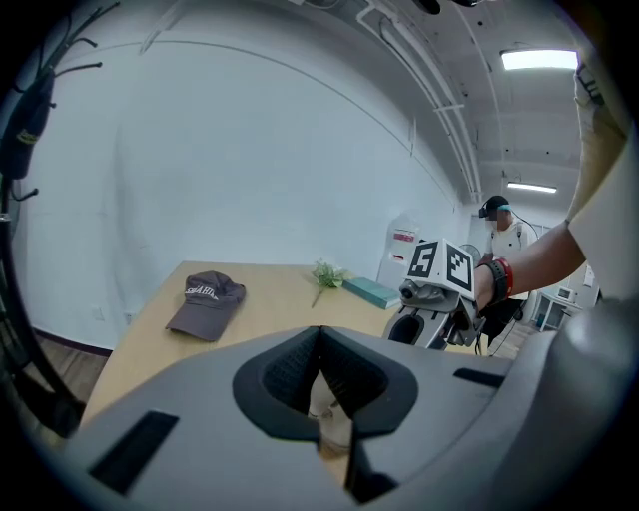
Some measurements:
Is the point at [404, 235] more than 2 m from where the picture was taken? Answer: No.
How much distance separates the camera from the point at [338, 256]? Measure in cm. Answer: 127.8 cm from the camera.
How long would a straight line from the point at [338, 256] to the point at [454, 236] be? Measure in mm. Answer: Around 3863 mm.
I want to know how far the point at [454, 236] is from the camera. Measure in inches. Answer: Somewhere near 125.0 in.
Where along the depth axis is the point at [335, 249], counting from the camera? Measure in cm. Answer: Its depth is about 124.4 cm.
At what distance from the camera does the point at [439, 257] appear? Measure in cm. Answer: I'd estimate 15.3 cm.
